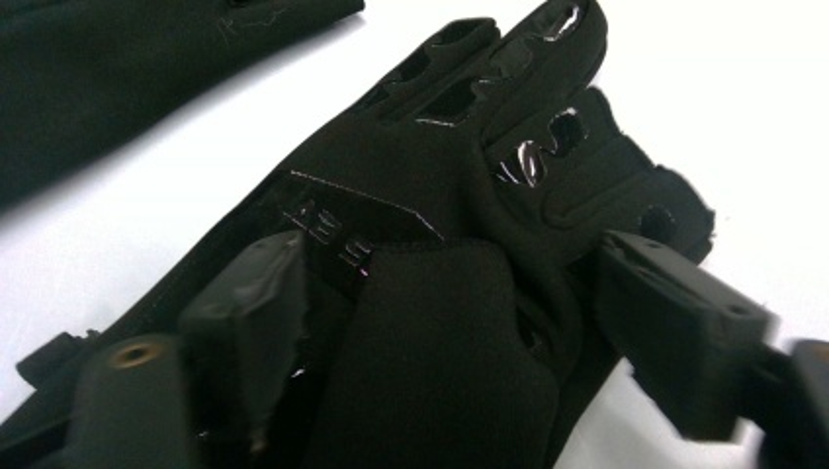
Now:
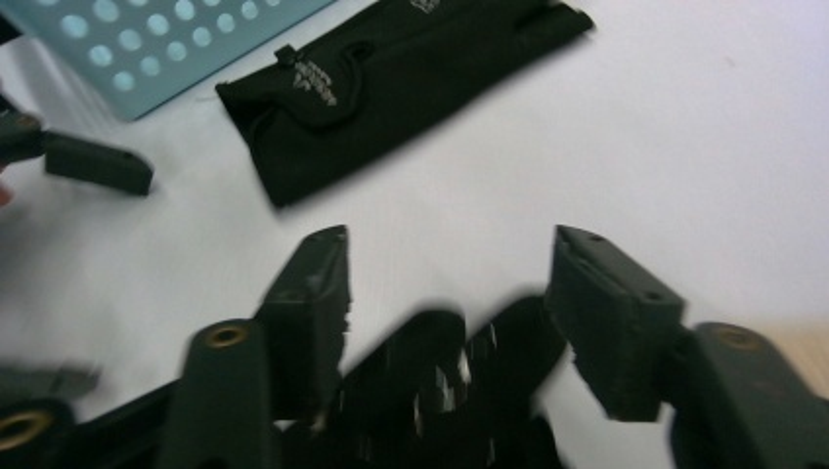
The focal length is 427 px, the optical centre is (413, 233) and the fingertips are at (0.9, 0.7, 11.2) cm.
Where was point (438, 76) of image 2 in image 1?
[88, 81]
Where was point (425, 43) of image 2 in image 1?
[69, 19]
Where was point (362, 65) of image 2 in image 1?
out of view
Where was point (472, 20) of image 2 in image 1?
out of view
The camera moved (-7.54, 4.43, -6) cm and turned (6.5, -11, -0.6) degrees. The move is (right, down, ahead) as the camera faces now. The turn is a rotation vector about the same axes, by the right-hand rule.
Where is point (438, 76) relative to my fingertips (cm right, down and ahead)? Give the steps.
Same point in image 1: (88, 81)
Lens distortion: small
Without the rotation = (88, 81) rotated by (-6.5, 11, 0.6) degrees = (211, 145)
Shift in x = 211 - 438 = -227 px
Pixels from centre = 211 - 413 = -202 px
Depth = (focal length × move right - pixels from centre × move ahead) / shift = (427 × (-7.54) - (-202) × (-6)) / (-227) = (-3219.58 - 1212) / (-227) = -4431.58 / (-227) = 19.5 cm
Right of the camera = (x - centre x) × depth / focal length = (438 - 413) × 19.5 / 427 = 1.1 cm
Down from the camera = (y - centre y) × depth / focal length = (76 - 233) × 19.5 / 427 = -7.2 cm
From the fingertips = (right, down, depth) - fingertips = (1.1, -7.2, 19.5) - (0.9, 0.7, 11.2) = (0.2, -7.9, 8.3) cm
If I closed now, would that point be between the fingertips? no
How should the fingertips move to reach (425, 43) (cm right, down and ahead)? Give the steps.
Same point in image 1: (69, 19)
Lens distortion: small
Without the rotation = (69, 19) rotated by (-6.5, 11, 0.6) degrees = (200, 95)
Shift in x = 200 - 425 = -225 px
Pixels from centre = 200 - 413 = -213 px
Depth = (focal length × move right - pixels from centre × move ahead) / shift = (427 × (-7.54) - (-213) × (-6)) / (-225) = (-3219.58 - 1278) / (-225) = -4497.58 / (-225) = 20.0 cm
Right of the camera = (x - centre x) × depth / focal length = (425 - 413) × 20.0 / 427 = 0.6 cm
Down from the camera = (y - centre y) × depth / focal length = (43 - 233) × 20.0 / 427 = -8.9 cm
From the fingertips = (right, down, depth) - fingertips = (0.6, -8.9, 20.0) - (0.9, 0.7, 11.2) = (-0.3, -9.6, 8.8) cm
If I closed now, would that point be between the fingertips? no
